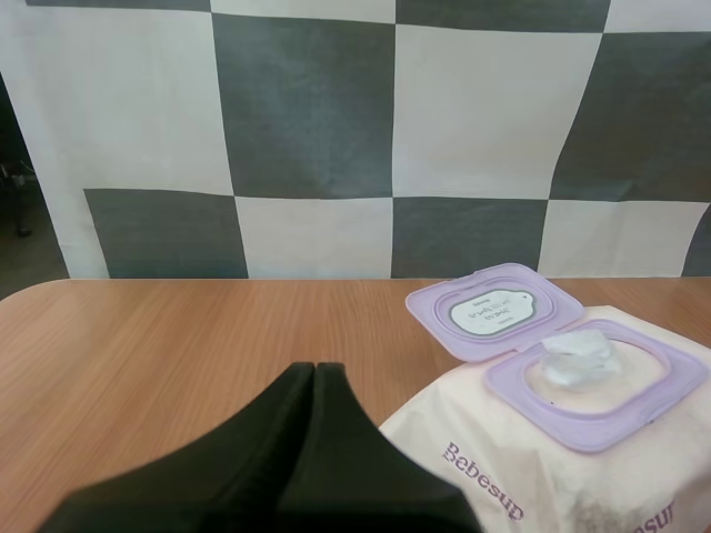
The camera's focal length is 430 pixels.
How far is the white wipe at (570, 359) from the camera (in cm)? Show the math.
Actual size ≈ 4.1 cm
Edge pixels: (542, 366), (614, 350)
Size in the image = √((614 − 542)² + (366 − 350)²) = 74 px
Depth = focal length × actual size / size in the image = 430 × 4.1 / 74 = 23.8 cm
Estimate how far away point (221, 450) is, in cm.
7.0
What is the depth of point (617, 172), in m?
0.395
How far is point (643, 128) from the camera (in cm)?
36.7
